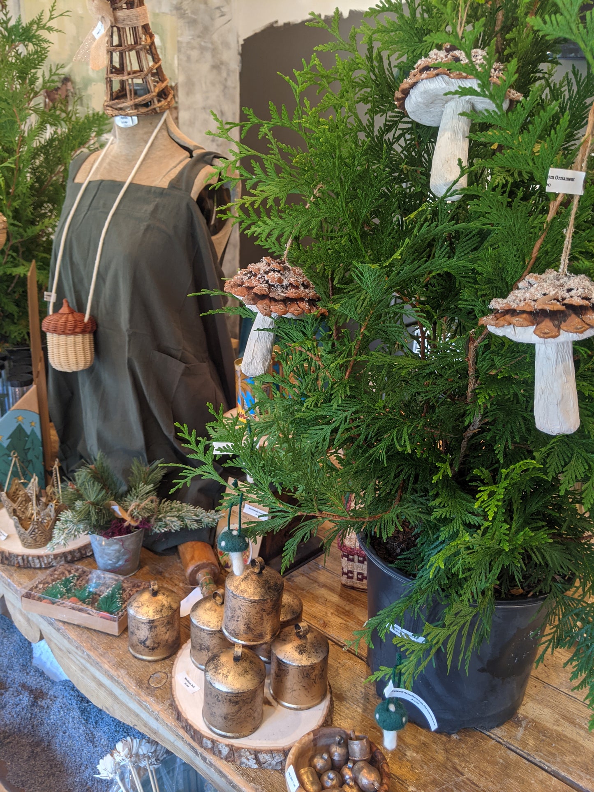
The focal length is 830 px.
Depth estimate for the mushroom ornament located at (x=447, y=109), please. 35.3 in
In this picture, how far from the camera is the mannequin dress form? 60.6 in
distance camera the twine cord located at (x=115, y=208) 60.4 in
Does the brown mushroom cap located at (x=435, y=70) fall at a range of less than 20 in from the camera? No
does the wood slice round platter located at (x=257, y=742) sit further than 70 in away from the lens No
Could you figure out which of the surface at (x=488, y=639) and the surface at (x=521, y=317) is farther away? The surface at (x=488, y=639)
